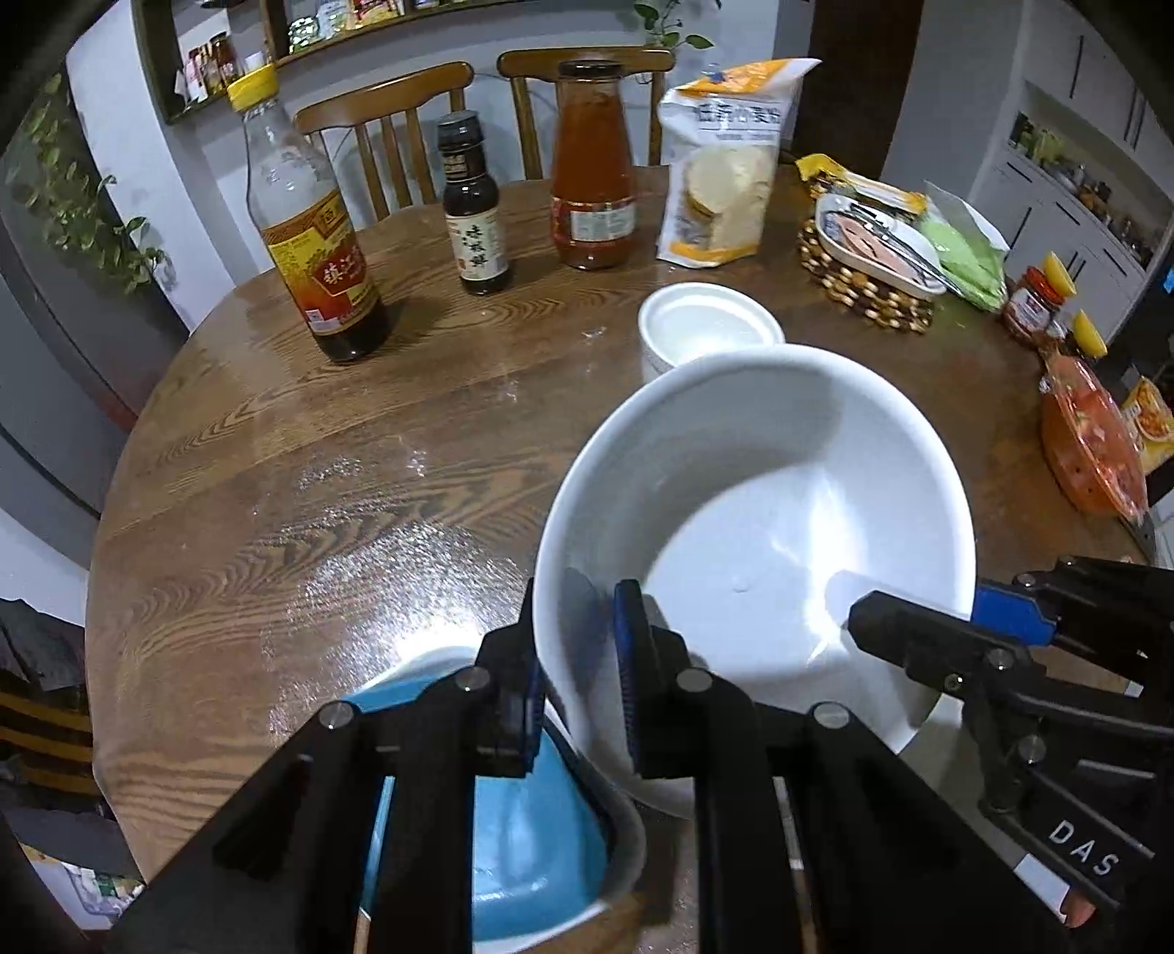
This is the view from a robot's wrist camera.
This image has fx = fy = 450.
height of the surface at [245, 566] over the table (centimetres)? 0.0
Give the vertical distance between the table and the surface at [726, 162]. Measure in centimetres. 10.3
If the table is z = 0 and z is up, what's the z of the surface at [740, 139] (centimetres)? 12.1
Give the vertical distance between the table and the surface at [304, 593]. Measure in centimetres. 0.0
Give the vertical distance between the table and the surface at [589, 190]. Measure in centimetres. 8.1
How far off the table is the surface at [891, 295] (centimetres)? 2.6
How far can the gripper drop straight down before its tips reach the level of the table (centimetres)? 9.2
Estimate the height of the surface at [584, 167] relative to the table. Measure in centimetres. 9.9
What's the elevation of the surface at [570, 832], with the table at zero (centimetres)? 2.2
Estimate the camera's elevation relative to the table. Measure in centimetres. 22.2
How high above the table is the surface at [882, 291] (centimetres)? 2.7
